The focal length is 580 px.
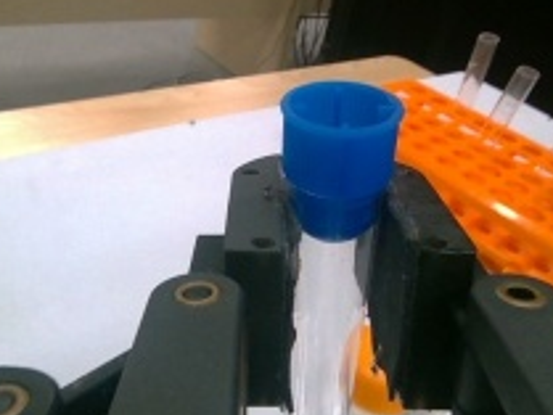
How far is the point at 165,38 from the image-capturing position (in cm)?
244.9

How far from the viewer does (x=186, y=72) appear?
2204 mm

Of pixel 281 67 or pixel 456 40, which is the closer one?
pixel 456 40

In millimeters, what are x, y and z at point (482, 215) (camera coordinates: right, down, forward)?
(135, 5, 379)

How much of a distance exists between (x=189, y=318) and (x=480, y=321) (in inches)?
1.43

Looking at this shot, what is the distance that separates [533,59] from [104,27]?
5.902 feet

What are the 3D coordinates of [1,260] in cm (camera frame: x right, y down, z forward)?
(-15.4, 3.0, 31.7)

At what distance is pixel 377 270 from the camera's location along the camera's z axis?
0.097 metres

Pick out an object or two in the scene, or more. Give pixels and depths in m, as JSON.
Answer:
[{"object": "blue-capped tube", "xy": [334, 226], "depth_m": 0.094}]

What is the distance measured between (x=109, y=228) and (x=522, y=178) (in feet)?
0.949

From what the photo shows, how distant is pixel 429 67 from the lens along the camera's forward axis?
4.955 feet

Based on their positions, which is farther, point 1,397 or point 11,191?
point 11,191

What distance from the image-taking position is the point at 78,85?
194.0 centimetres

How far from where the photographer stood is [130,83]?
80.10 inches

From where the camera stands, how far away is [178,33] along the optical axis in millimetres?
2493

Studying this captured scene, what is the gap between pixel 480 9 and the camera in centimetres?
136.4

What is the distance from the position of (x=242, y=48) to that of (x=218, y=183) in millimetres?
1882

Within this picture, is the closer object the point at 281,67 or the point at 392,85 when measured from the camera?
the point at 392,85
